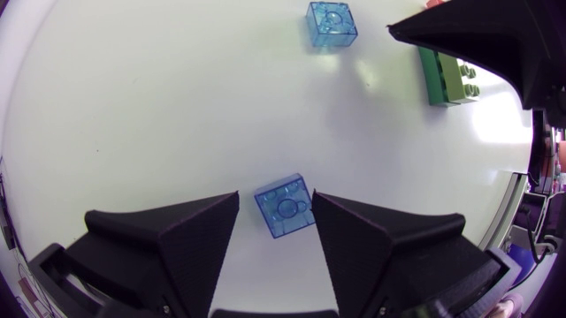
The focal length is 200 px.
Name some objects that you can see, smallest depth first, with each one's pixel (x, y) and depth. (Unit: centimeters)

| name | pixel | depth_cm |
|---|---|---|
| transparent blue toy brick | [330, 24] | 12.0 |
| green toy brick | [432, 66] | 12.7 |
| transparent blue toy brick | [285, 203] | 13.3 |

